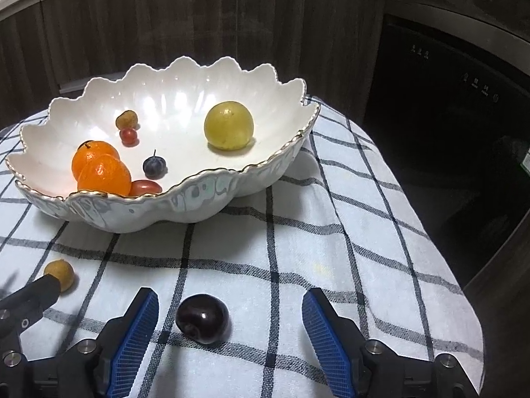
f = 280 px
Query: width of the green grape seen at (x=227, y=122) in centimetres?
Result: 4.6 centimetres.
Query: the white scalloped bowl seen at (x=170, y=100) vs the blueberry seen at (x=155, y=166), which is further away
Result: The white scalloped bowl.
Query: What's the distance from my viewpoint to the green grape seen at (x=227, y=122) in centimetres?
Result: 23.9 centimetres.
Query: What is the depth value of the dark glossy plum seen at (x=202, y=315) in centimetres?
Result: 13.3 centimetres.
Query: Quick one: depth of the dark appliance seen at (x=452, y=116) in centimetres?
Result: 36.1 centimetres.
